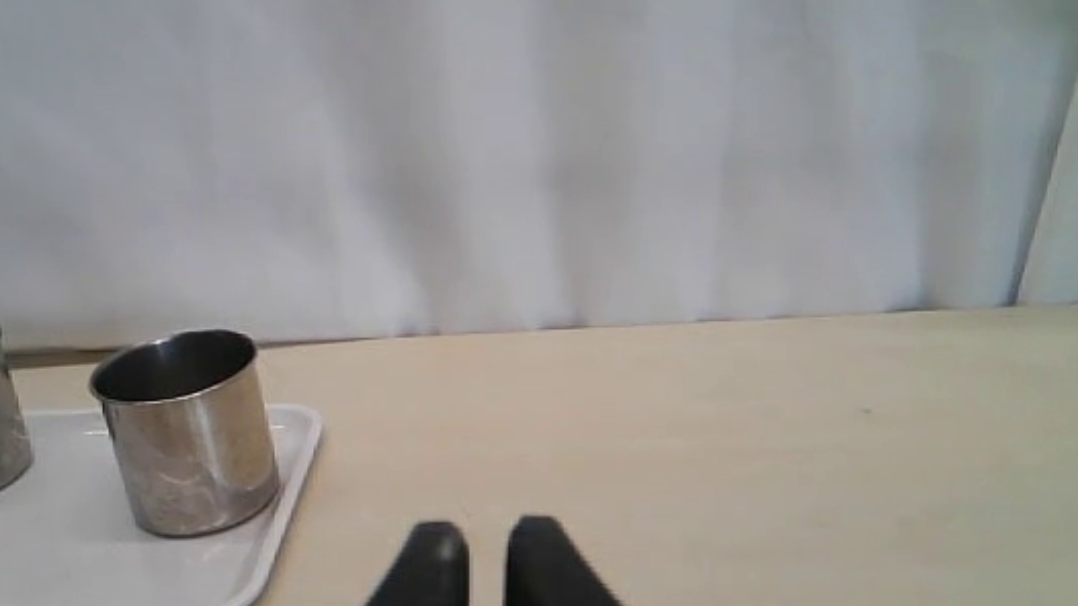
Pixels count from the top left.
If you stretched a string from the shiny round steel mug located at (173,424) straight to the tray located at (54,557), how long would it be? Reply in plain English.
That's roughly 9.5 cm.
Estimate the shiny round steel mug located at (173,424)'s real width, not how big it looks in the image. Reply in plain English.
It measures about 7.6 cm.
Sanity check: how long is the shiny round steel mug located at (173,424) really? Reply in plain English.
around 11.0 cm
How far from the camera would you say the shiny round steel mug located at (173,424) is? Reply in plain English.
It's about 48.8 cm away.
